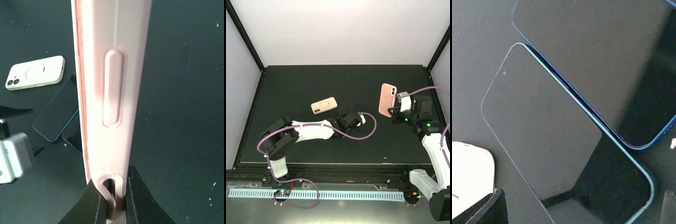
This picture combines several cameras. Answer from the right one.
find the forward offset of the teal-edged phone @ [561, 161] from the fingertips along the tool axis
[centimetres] The teal-edged phone @ [561, 161] is 7.0 cm ahead.
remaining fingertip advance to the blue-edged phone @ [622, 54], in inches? About 3.0 in, forward only.
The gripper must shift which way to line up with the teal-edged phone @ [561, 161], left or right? Left, that's it.
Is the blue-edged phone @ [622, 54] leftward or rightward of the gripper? Looks like right.
